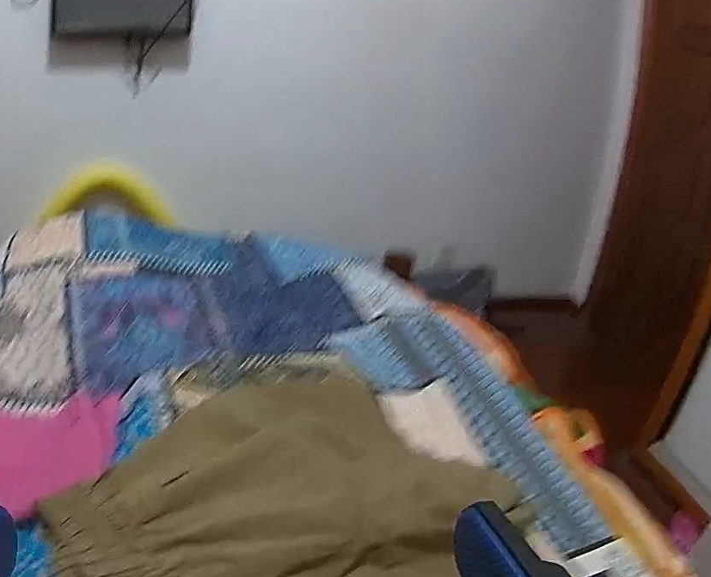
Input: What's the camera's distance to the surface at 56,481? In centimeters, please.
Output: 39.6 centimeters
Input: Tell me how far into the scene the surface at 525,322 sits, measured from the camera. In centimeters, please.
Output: 232.5 centimeters
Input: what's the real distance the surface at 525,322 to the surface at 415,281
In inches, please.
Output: 29.0 inches
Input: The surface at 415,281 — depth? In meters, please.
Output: 1.884 meters
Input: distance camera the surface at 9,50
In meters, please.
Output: 1.166 meters
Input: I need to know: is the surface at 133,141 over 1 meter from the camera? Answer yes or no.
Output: Yes
